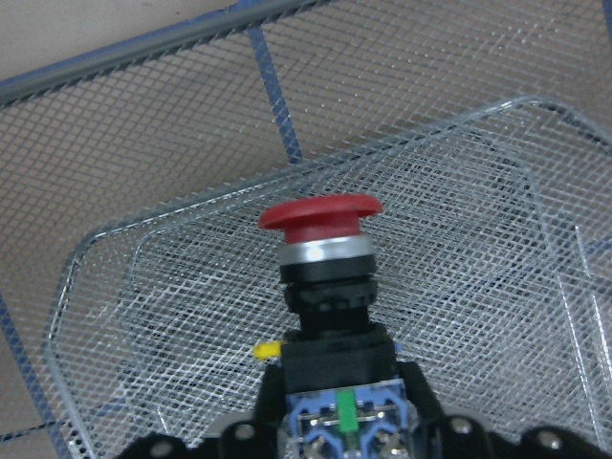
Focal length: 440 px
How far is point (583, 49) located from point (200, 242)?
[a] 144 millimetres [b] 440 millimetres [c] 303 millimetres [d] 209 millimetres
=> [c] 303 millimetres
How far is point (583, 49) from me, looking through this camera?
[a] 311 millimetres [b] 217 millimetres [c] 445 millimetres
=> [a] 311 millimetres
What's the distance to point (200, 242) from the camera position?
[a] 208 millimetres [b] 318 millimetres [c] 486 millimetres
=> [b] 318 millimetres
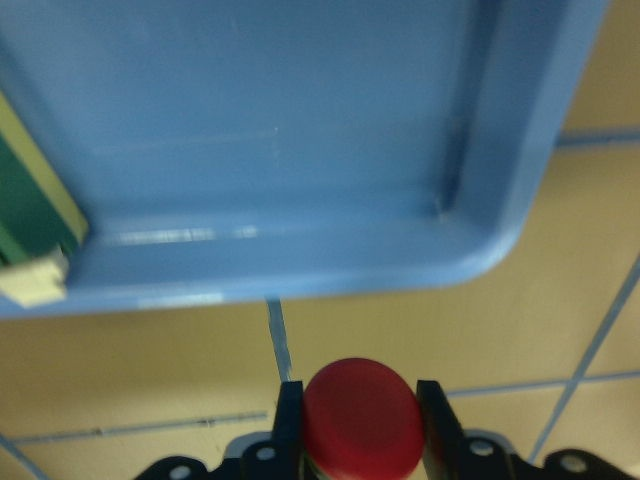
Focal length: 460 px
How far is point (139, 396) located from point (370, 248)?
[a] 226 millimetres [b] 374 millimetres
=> [a] 226 millimetres
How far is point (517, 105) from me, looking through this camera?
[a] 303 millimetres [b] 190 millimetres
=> [b] 190 millimetres
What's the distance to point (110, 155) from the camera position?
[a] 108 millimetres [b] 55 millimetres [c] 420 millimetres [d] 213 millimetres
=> [d] 213 millimetres
